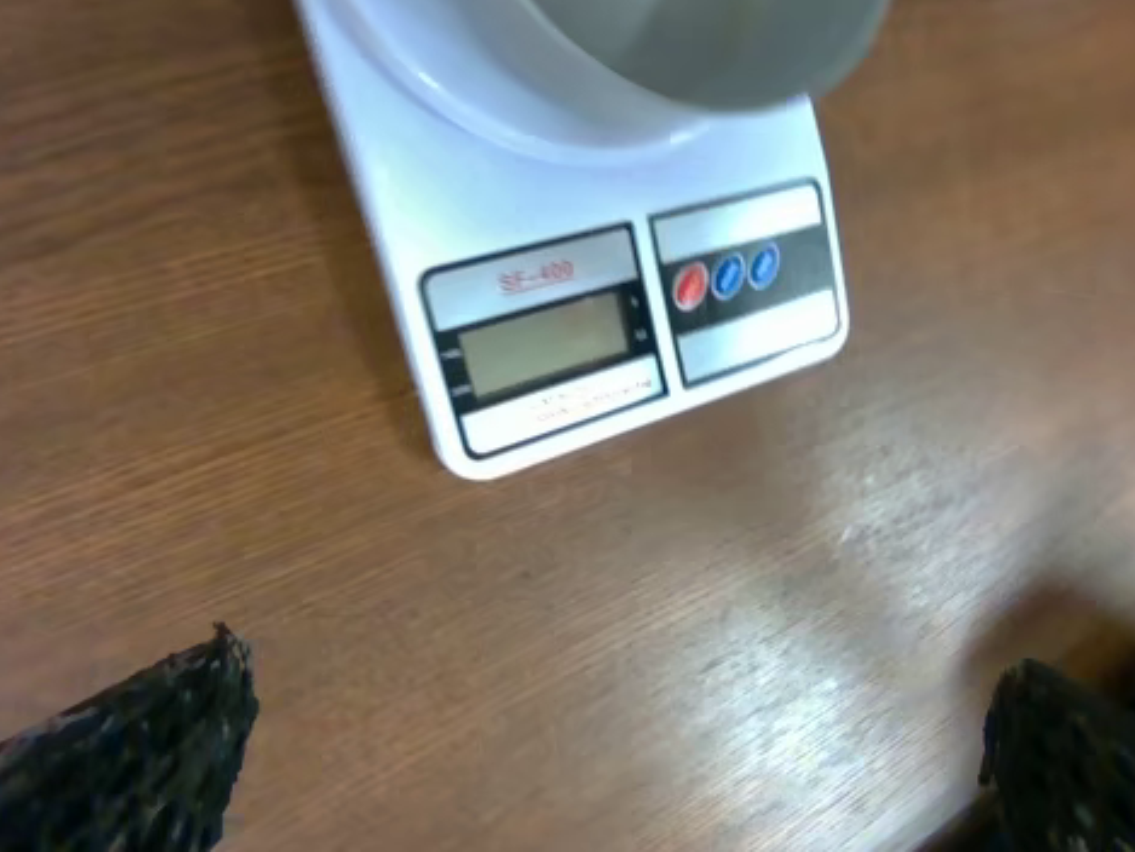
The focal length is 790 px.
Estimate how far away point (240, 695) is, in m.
0.093
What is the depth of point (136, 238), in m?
0.204
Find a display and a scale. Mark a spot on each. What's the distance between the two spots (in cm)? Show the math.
Display: pixel (560, 340), depth ≈ 23.5 cm
Scale: pixel (608, 245), depth ≈ 23.8 cm
Gap across the image ≈ 3.2 cm
Depth gap = 23.8 − 23.5 = 0.3 cm
Total distance = √(gap across the image² + depth gap²) = √(3.2² + 0.3²) = 3.2 cm
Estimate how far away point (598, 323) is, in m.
0.240
